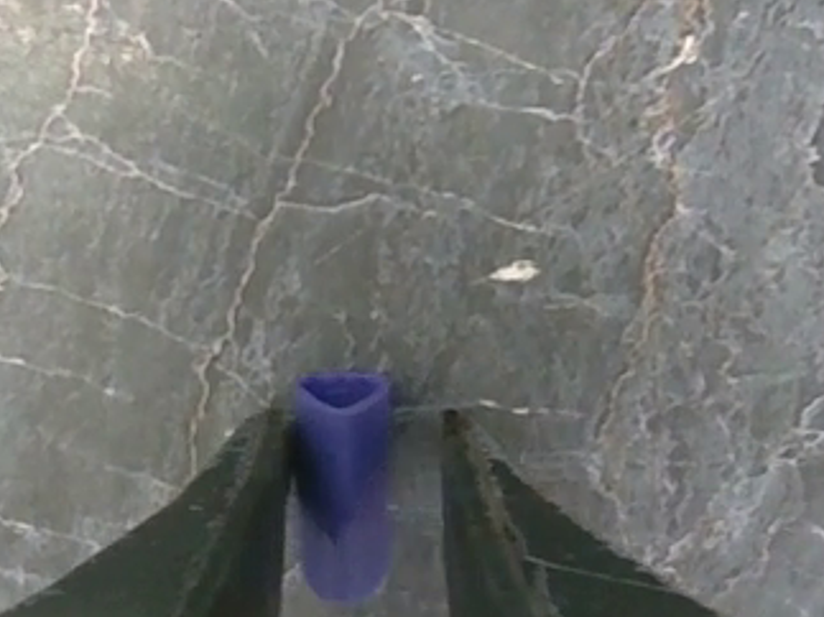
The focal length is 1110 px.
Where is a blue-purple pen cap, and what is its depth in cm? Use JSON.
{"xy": [343, 480], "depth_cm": 14.4}
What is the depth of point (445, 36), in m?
0.14
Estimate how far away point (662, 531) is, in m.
0.16
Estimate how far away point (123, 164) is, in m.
0.14
